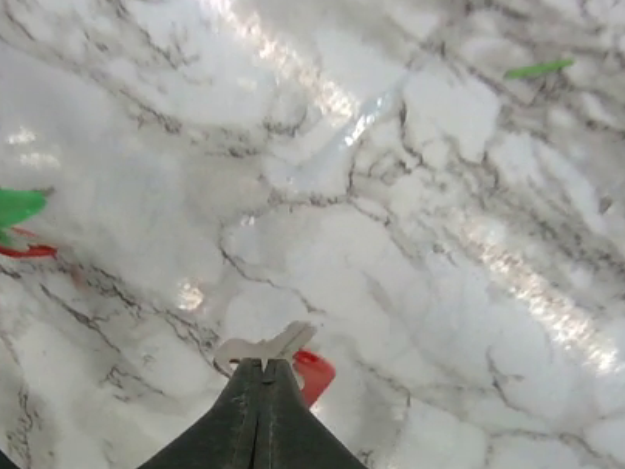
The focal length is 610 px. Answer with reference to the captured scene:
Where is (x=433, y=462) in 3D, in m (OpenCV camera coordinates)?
(0.055, 0.102, 0.266)

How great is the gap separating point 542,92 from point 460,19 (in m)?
0.045

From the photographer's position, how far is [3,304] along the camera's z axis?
0.276m

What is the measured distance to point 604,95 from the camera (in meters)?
0.256

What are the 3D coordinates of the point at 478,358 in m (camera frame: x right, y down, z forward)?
(0.072, 0.054, 0.263)

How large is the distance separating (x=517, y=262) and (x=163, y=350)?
161 millimetres

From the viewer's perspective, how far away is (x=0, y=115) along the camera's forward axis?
0.272m

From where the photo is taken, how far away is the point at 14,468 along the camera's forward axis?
28.0cm

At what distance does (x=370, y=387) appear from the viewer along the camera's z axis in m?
0.267

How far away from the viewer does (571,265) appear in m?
0.259

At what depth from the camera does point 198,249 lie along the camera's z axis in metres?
0.269

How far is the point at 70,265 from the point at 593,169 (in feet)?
0.756

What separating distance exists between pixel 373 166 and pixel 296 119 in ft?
0.126

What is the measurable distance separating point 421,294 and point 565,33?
0.395 feet

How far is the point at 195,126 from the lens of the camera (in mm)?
267

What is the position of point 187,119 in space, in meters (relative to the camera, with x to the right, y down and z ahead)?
(-0.054, -0.049, 0.267)

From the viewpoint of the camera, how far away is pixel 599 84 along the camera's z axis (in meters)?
0.256

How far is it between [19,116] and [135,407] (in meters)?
0.142
